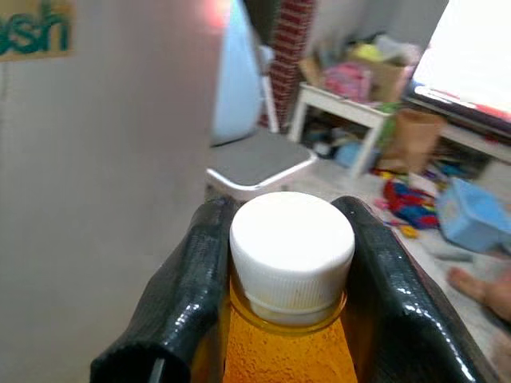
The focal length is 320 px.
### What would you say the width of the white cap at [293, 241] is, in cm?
Maybe 2.5 cm.

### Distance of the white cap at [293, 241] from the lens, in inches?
It's about 2.7 in away.

